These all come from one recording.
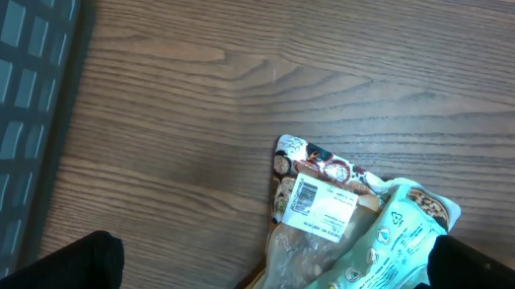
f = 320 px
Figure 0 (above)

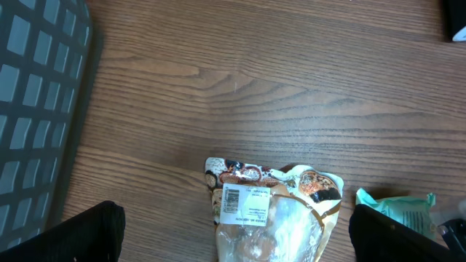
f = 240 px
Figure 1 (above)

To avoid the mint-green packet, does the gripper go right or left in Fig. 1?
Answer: left
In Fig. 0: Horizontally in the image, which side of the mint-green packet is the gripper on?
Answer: left
